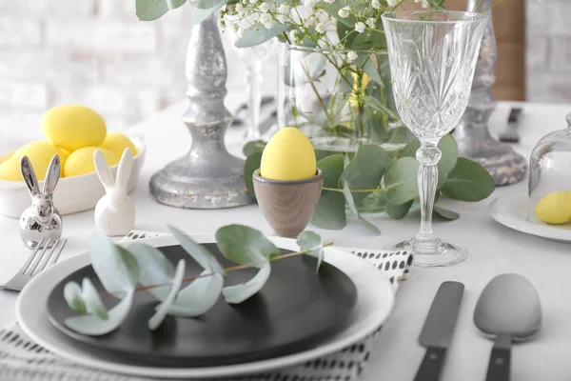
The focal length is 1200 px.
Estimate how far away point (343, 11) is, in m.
0.987
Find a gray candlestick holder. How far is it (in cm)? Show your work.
Position in the image: (206, 134)
Edges: (201, 207), (212, 14)
Apparent size = √((212 − 201)² + (207 − 14)²) = 193 px
Physical size ≈ 17.9 cm
Depth = focal length × physical size / apparent size = 1200 × 17.9 / 193 = 111.3 cm
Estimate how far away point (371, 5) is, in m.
0.995
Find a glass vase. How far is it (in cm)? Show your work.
Position in the image: (338, 98)
Edges: (279, 67), (410, 135)
Apparent size = √((410 − 279)² + (135 − 67)²) = 148 px
Physical size ≈ 13.3 cm
Depth = focal length × physical size / apparent size = 1200 × 13.3 / 148 = 107.8 cm
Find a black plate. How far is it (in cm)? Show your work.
Position in the image: (225, 324)
Edges: (56, 327), (353, 304)
Apparent size = √((353 − 56)² + (327 − 304)²) = 298 px
Physical size ≈ 19.2 cm
Depth = focal length × physical size / apparent size = 1200 × 19.2 / 298 = 77.3 cm
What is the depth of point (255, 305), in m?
0.803
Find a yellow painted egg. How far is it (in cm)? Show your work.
Position in the image: (73, 127)
Edges: (42, 123), (106, 131)
Apparent size = √((106 − 42)² + (131 − 123)²) = 64 px
Physical size ≈ 5.9 cm
Depth = focal length × physical size / apparent size = 1200 × 5.9 / 64 = 110.6 cm
